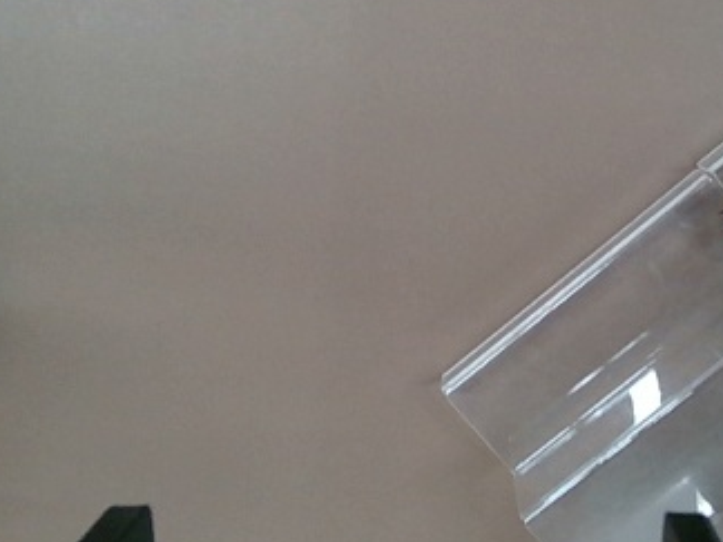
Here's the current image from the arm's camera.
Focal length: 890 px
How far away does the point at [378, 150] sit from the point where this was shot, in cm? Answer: 58.3
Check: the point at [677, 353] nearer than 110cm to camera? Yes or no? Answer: Yes
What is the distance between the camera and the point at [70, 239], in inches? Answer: 24.5
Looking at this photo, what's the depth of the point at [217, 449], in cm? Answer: 63.9
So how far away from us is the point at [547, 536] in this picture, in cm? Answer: 60.6
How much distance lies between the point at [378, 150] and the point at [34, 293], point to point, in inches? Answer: 9.9
